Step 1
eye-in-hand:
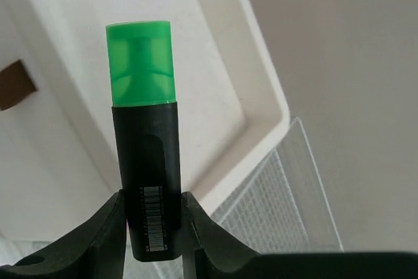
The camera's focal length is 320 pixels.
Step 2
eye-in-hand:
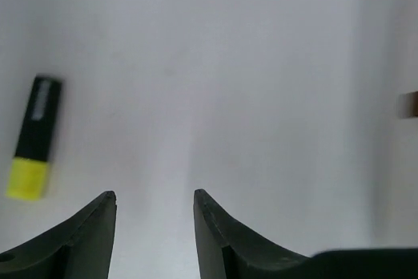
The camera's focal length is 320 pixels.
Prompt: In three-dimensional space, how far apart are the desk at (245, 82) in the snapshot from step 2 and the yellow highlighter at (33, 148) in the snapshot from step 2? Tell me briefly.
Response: It comes to 19.8 centimetres.

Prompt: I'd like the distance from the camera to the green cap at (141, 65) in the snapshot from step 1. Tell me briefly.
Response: Depth: 11.9 centimetres.

